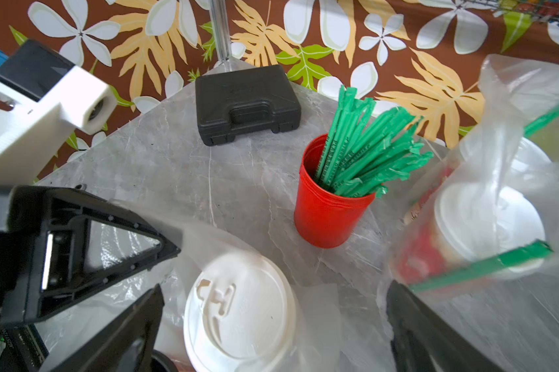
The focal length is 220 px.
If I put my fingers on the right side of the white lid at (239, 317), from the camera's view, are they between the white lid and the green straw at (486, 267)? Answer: Yes.
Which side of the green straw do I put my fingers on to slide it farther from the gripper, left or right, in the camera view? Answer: Left.
